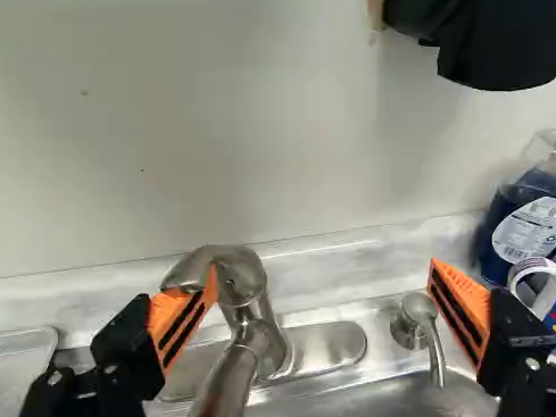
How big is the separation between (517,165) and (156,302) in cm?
37.4

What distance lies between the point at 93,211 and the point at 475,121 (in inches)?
16.88

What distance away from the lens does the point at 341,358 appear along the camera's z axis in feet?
1.094

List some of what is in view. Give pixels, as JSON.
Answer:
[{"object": "faucet", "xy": [234, 347]}]

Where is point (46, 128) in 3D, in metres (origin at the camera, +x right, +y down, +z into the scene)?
(-0.195, -0.068, 0.257)

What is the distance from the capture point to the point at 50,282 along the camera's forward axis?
14.56 inches

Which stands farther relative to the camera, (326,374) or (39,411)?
(326,374)

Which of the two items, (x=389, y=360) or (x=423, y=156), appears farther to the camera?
(x=389, y=360)

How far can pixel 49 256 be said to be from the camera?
35.7 cm

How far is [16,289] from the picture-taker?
0.370m

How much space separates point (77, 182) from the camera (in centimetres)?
29.4

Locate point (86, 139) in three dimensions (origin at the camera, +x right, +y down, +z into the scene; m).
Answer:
(-0.167, -0.062, 0.266)

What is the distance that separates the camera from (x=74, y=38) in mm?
215

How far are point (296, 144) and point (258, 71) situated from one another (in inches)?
3.08

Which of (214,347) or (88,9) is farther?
(214,347)

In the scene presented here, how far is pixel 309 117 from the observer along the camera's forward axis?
0.867 ft

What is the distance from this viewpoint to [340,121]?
268 millimetres

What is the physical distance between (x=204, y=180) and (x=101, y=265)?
0.187m
